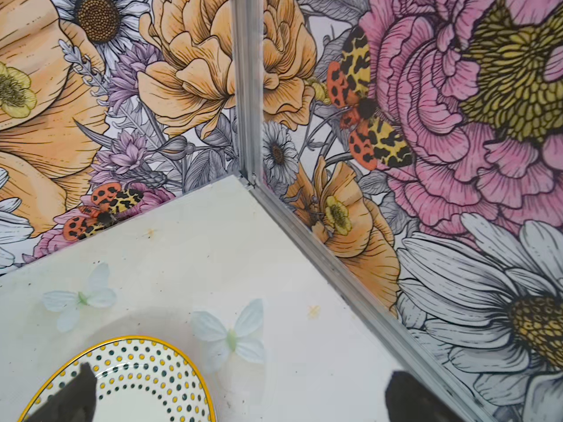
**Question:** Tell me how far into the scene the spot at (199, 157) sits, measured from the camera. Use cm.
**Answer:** 59.0

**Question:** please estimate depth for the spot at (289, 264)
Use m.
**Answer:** 0.500

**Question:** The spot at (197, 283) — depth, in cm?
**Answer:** 46.0

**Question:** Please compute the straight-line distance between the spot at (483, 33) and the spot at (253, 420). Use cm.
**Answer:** 42.0

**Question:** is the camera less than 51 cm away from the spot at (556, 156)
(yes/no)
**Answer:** Yes

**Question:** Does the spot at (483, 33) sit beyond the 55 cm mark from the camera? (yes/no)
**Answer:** No

